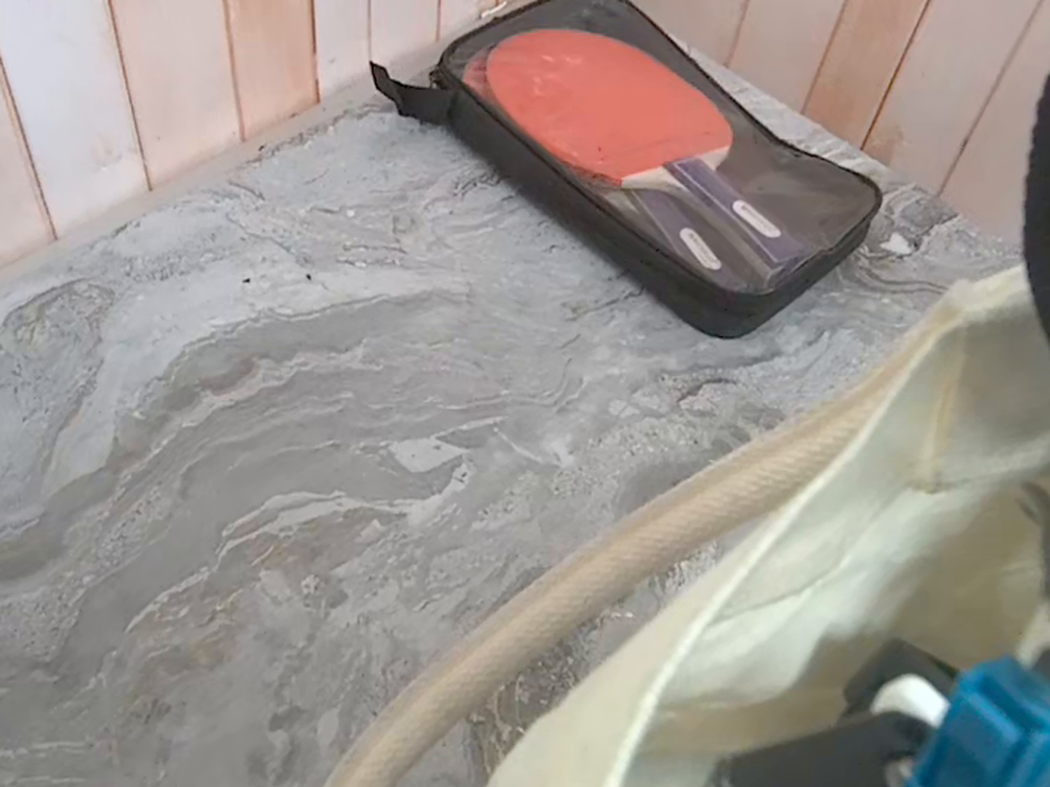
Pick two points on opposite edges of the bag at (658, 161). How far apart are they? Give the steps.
Physical span ≈ 26.0 cm
Opposite edges: (476, 28), (817, 278)
Span in the image = √((817 - 476)² + (278 - 28)²) = 423 px
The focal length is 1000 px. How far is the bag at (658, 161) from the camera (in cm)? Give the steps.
Depth = focal length × physical span / span in the image = 1000 × 26.0 / 423 = 61.5 cm
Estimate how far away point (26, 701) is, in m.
0.386
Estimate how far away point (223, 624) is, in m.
0.416
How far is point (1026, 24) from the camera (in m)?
0.640
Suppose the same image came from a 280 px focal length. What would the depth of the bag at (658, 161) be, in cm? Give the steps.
Depth = focal length × physical span / span in the image = 280 × 26.0 / 423 = 17.2 cm
